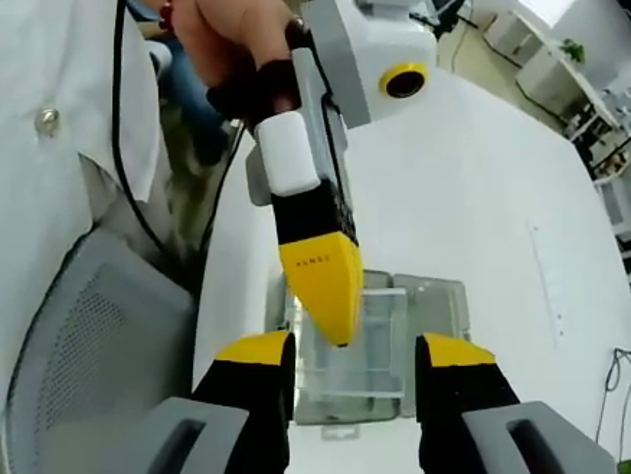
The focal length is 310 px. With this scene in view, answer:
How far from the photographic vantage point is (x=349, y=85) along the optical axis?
0.14 meters

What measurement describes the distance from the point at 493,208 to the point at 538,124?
61.9cm

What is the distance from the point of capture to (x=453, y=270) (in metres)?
0.41

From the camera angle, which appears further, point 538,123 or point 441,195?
point 538,123

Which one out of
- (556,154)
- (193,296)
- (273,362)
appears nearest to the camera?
(273,362)

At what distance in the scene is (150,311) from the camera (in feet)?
0.79

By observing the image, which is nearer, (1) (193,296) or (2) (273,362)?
(2) (273,362)

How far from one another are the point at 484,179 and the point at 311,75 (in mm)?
534

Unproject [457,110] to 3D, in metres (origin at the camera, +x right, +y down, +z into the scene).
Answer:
(0.334, -0.298, 0.622)

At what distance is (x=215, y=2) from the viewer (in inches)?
4.77

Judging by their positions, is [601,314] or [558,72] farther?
[558,72]

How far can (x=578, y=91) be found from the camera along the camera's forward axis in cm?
246.4

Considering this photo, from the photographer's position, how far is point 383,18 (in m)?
0.12

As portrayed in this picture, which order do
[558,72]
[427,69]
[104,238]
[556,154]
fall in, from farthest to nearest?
[558,72]
[556,154]
[104,238]
[427,69]

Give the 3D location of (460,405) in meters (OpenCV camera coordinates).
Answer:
(0.035, 0.044, 0.063)

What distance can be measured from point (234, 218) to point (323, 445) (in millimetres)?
274

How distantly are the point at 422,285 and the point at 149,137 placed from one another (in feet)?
1.07

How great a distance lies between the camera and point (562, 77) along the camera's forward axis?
2.38m

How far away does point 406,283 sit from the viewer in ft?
1.12

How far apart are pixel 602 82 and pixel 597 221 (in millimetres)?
5902

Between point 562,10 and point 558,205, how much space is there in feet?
17.21

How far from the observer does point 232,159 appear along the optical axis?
38.5 cm

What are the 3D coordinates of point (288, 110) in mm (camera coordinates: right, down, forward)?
(-12, -51, 116)
